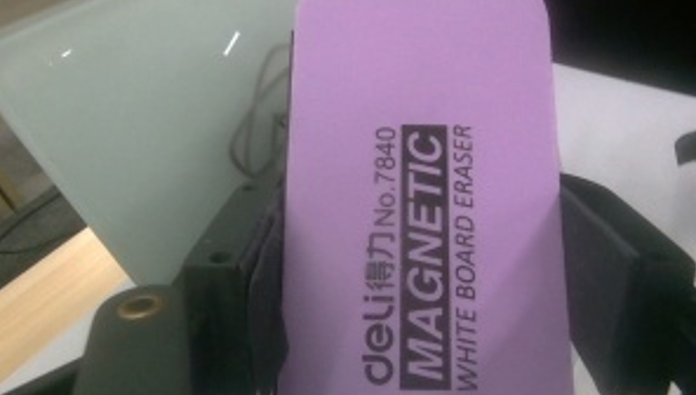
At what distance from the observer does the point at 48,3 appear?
1.31 meters

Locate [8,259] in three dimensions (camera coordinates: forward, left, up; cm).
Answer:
(133.3, 86.5, -15.8)

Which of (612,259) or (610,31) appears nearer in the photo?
(612,259)

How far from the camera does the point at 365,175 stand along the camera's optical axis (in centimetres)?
8.2

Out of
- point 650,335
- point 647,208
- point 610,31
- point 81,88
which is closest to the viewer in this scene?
point 650,335

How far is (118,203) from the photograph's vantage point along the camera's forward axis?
4.72 inches

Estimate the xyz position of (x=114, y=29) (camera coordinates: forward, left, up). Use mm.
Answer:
(116, 53, 38)

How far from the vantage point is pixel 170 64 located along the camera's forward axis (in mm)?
126

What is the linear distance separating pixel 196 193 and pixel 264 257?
66 mm

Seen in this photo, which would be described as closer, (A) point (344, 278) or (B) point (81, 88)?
(A) point (344, 278)

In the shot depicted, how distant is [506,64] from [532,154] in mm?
16

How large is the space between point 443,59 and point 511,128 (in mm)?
16

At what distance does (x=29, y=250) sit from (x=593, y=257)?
1.54m

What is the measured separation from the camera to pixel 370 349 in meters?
0.08

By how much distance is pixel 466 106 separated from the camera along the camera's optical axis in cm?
8.4

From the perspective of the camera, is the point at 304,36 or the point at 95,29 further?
the point at 95,29

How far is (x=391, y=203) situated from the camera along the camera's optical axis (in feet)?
0.27

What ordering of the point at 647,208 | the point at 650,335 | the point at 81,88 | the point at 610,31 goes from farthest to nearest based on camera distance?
the point at 610,31
the point at 647,208
the point at 81,88
the point at 650,335

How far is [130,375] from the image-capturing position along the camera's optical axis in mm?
54

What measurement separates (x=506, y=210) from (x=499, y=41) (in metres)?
0.03

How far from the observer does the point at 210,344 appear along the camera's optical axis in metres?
0.07

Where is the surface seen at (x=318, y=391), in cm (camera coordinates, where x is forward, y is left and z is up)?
(7.9, 0.4, -3.0)

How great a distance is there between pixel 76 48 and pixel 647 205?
44.0 cm
